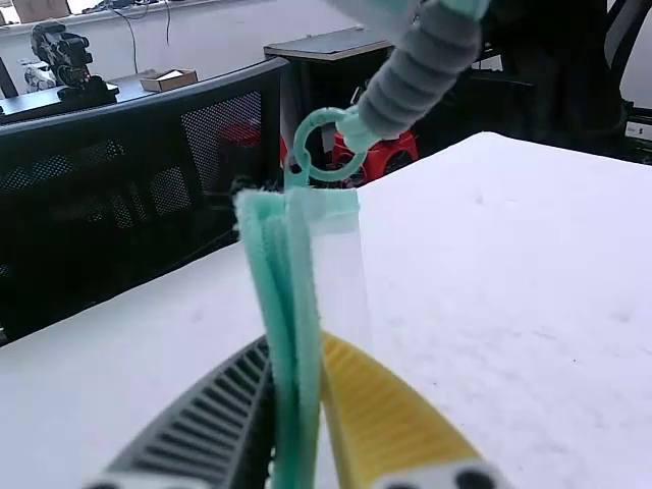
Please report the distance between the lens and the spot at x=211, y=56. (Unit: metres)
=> 1.99 metres.
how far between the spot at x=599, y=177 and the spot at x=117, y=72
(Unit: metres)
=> 1.83 metres.
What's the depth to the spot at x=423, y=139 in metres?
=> 1.92 metres.
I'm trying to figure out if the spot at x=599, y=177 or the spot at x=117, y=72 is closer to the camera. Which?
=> The spot at x=599, y=177.
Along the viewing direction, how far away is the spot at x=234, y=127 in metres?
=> 0.63 metres.
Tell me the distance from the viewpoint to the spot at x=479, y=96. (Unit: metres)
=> 1.67 metres.
